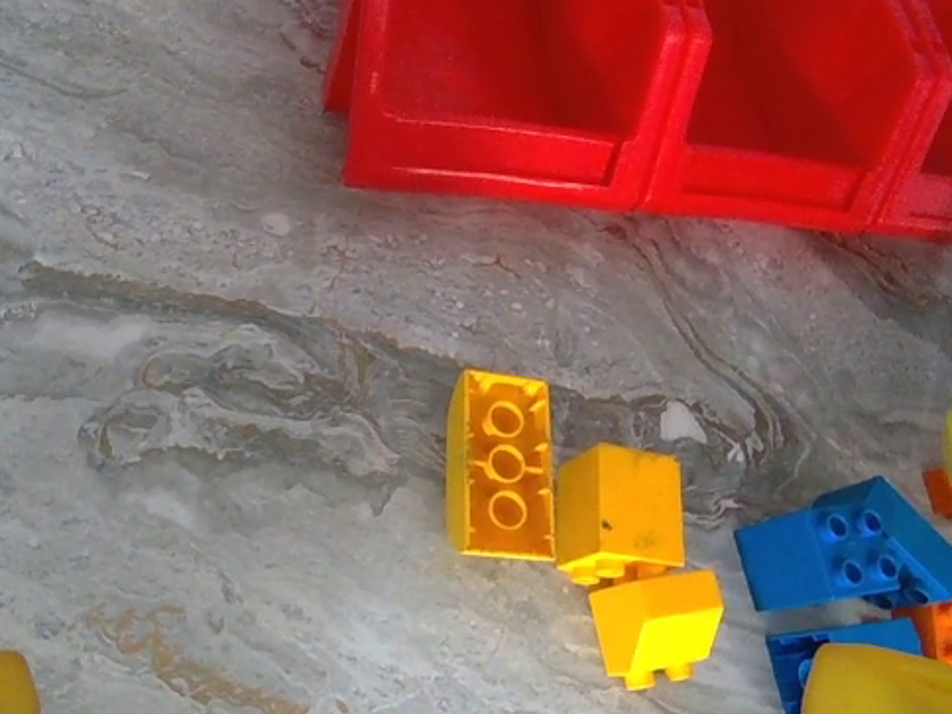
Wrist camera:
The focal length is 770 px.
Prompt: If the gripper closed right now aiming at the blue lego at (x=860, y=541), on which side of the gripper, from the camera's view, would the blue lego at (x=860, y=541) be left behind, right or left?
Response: Right

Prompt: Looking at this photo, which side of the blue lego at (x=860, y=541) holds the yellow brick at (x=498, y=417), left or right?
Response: Left

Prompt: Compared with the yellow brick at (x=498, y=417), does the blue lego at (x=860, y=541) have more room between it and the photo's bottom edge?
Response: No

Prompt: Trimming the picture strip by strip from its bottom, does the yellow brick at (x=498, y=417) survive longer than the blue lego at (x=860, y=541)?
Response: Yes

